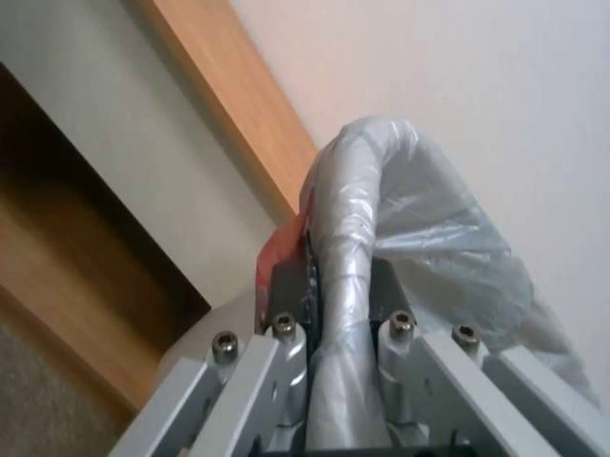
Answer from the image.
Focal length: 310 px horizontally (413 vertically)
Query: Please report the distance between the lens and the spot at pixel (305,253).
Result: 14 cm
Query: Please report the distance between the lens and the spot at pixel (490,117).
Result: 53 cm
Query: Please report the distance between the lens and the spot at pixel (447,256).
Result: 18 cm
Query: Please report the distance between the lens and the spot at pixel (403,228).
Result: 18 cm
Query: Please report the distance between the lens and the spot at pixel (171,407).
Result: 7 cm
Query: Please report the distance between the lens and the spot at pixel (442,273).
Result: 18 cm
